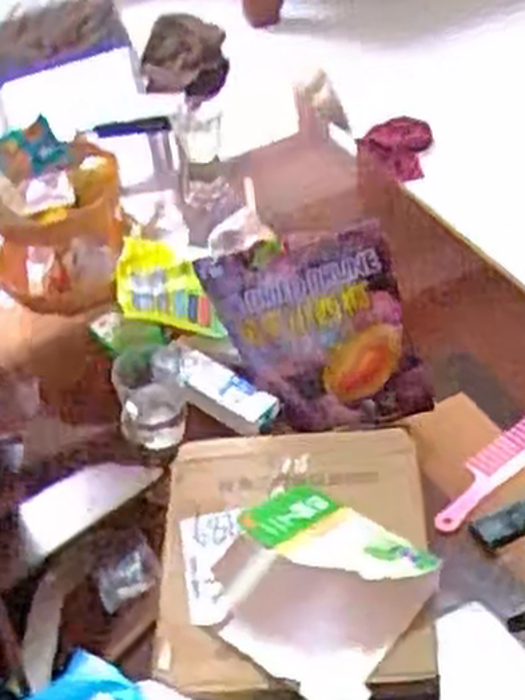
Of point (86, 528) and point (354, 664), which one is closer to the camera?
point (354, 664)

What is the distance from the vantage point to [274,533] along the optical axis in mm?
1111

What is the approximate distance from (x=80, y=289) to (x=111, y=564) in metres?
0.509

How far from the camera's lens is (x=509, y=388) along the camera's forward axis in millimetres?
1504

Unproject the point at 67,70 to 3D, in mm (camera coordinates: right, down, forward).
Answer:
(-444, -639, 2402)

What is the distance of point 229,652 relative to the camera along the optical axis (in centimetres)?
108.3

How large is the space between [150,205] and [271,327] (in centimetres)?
58.9

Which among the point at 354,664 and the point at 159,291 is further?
the point at 159,291

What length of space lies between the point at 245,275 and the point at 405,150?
5.325 ft

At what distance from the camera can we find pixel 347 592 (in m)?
1.056

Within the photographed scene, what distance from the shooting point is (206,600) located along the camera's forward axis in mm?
1118

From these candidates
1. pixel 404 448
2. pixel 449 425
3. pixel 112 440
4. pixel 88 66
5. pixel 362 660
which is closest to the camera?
pixel 362 660

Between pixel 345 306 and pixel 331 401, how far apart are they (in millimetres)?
132

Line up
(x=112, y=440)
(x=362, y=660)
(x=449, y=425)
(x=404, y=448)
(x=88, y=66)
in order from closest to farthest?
(x=362, y=660)
(x=404, y=448)
(x=112, y=440)
(x=449, y=425)
(x=88, y=66)

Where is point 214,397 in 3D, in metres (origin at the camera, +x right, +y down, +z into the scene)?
(-0.063, 0.063, 1.392)

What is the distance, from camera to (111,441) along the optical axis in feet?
4.463

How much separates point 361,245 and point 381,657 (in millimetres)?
483

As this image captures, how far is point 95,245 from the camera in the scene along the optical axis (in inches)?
61.57

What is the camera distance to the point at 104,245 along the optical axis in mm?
1569

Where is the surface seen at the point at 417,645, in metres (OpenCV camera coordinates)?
(0.156, 0.297, 1.049)

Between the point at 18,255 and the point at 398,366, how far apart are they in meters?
0.598

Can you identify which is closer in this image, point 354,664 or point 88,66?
point 354,664

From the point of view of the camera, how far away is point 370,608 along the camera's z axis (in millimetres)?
1050
